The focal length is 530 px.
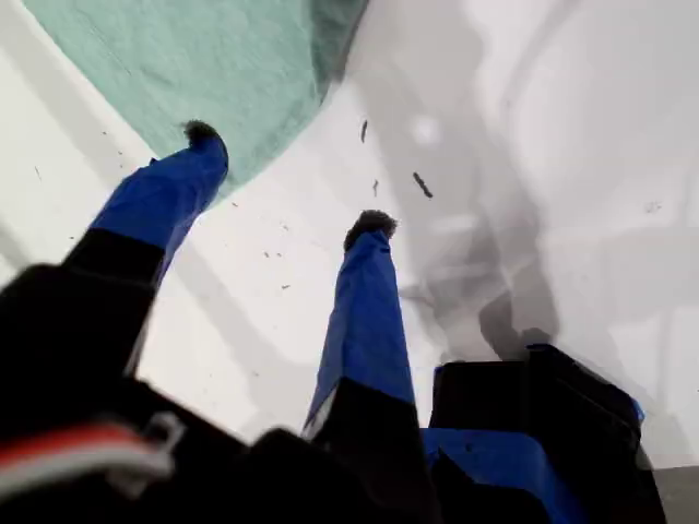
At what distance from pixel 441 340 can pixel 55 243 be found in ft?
0.921

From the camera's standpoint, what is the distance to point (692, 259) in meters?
0.248

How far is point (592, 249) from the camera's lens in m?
0.261

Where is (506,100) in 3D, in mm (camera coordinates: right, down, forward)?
(70, -71, 236)

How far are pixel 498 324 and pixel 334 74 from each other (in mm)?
162

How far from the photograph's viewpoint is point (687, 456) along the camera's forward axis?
310 mm

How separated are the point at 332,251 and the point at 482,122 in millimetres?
113

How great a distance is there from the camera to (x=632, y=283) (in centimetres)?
26.3

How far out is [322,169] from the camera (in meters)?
0.285

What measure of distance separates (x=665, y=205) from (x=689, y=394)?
0.376 feet

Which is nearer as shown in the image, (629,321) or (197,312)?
(629,321)

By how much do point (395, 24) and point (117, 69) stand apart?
156mm

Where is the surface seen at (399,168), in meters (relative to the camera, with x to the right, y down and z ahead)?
(0.027, -0.047, 0.270)

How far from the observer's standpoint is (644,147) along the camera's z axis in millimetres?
229

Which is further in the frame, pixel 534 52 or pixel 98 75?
pixel 98 75

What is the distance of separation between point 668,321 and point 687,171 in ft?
0.263

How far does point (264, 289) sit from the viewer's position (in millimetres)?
347

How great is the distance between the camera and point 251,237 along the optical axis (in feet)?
1.072

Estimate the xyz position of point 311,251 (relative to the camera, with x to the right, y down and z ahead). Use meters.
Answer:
(-0.021, -0.006, 0.318)

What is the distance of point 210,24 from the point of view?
0.260 metres

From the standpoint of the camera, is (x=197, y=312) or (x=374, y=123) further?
(x=197, y=312)
